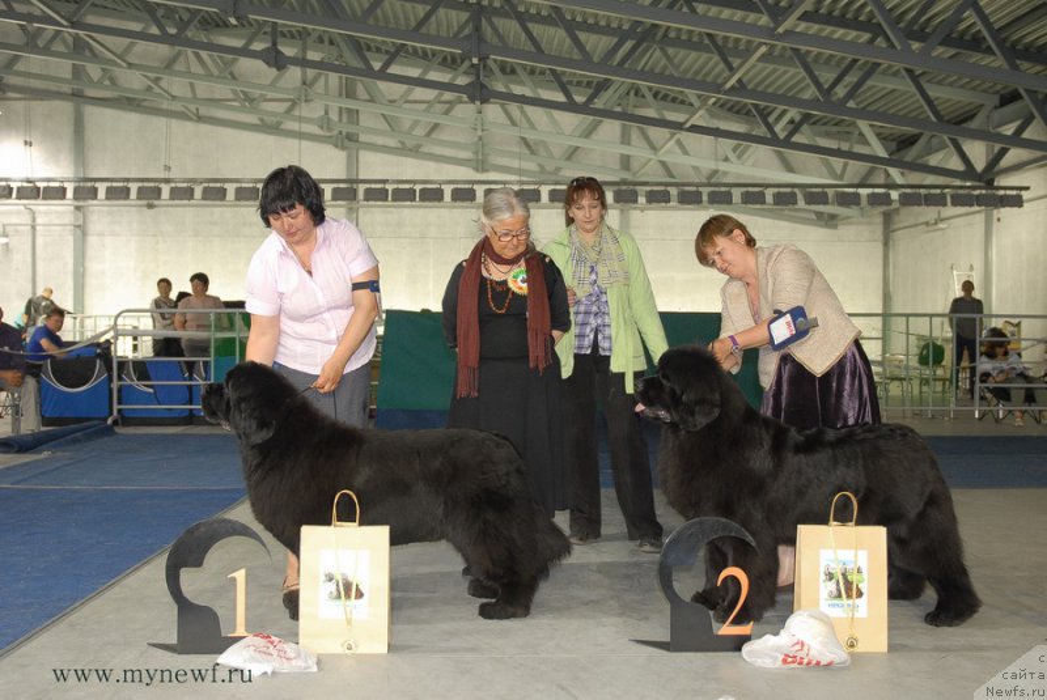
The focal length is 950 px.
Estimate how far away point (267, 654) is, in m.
2.85
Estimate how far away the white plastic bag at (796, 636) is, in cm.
290.8
